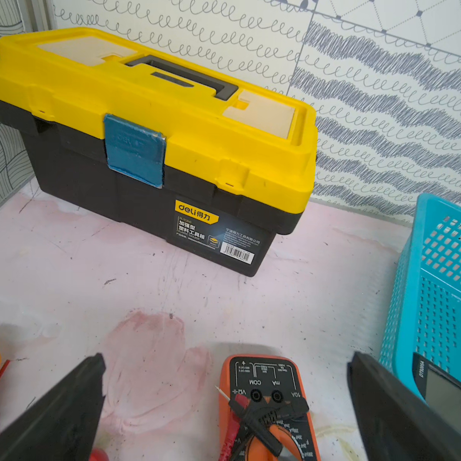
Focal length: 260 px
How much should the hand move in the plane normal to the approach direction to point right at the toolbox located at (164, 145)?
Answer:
6 cm left and 4 cm up
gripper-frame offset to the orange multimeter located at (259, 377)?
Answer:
3 cm right, 13 cm down and 9 cm forward
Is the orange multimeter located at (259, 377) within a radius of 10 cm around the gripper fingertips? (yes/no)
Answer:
no
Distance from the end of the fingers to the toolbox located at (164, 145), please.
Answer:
roughly 20 cm
